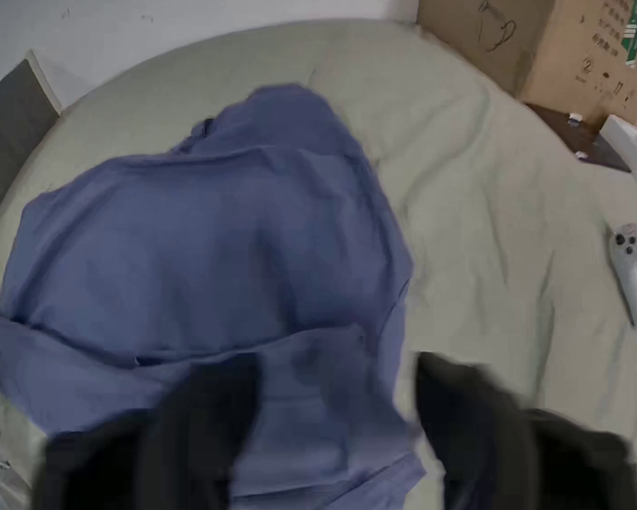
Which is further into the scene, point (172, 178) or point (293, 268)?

point (172, 178)

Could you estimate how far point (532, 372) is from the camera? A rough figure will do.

14 cm

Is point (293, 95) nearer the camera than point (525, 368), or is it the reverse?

point (525, 368)

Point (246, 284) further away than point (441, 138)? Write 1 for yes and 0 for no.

0

